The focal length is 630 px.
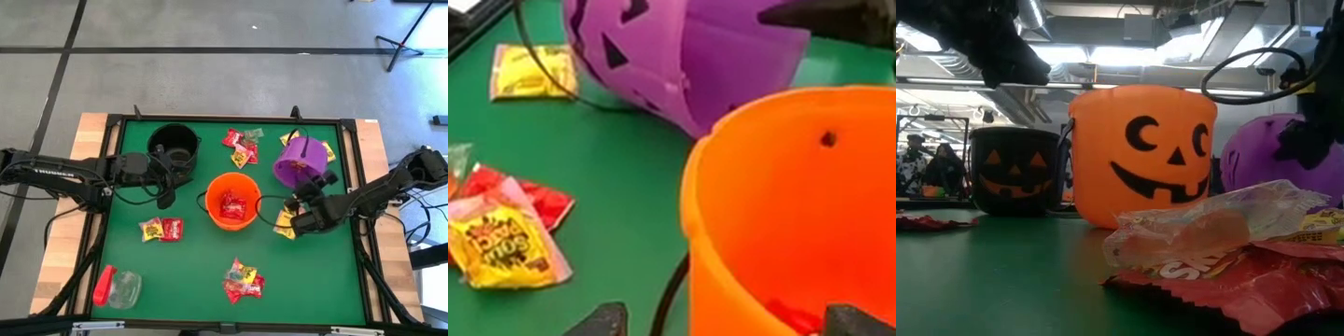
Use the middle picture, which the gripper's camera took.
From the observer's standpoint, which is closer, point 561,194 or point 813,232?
point 813,232

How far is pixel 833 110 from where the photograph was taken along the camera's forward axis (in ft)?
0.97

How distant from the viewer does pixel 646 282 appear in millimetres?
376

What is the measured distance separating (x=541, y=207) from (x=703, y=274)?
0.22m

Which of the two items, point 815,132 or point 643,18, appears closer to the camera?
point 815,132

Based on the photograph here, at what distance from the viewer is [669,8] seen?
1.236 feet

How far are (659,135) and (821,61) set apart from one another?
0.20 m

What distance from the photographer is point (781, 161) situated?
29.8 cm

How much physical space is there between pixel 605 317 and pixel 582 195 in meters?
0.34

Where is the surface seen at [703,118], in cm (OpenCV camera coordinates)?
(2.5, -3.9, 51.6)

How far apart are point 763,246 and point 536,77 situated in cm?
29.1

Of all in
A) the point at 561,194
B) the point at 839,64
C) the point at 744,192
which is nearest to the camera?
the point at 744,192

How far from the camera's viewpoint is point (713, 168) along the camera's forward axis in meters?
0.26

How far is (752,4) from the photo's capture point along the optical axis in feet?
1.68

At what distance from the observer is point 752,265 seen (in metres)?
0.32

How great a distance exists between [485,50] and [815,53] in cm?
31.1

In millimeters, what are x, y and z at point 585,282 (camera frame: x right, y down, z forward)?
(-52, 70, 372)

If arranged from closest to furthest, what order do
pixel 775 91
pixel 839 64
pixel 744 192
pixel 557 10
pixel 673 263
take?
pixel 744 192, pixel 673 263, pixel 775 91, pixel 839 64, pixel 557 10

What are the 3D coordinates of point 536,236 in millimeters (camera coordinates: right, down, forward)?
(-83, 42, 375)

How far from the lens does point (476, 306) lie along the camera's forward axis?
352 millimetres

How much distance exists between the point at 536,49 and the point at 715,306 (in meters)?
0.41

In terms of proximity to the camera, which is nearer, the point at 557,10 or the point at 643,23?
the point at 643,23

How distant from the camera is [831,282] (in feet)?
1.12
